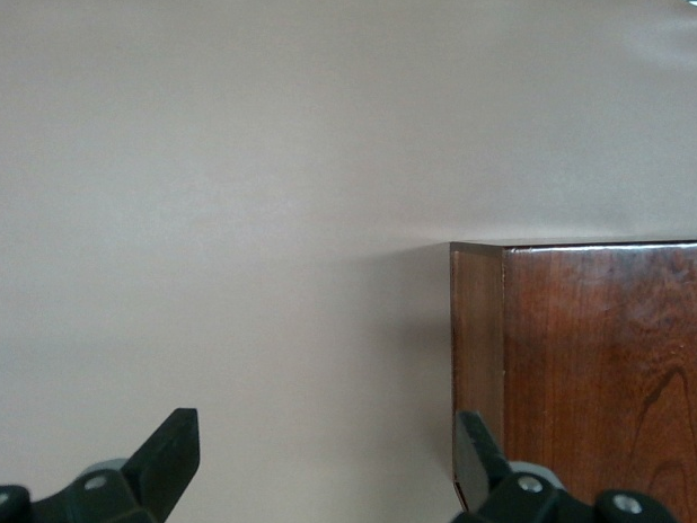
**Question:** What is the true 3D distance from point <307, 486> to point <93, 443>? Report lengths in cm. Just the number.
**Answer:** 30.8

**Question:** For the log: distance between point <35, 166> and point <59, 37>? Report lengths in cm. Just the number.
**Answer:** 17.2

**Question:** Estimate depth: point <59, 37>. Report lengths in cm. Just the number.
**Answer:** 58.2

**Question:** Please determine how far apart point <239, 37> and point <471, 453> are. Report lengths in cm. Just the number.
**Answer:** 60.3

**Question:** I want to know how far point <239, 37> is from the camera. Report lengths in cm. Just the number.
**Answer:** 58.0

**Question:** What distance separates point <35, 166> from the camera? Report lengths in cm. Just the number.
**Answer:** 59.1

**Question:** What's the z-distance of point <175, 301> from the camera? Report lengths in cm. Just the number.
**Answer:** 60.0

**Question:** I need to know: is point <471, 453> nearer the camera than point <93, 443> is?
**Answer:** yes

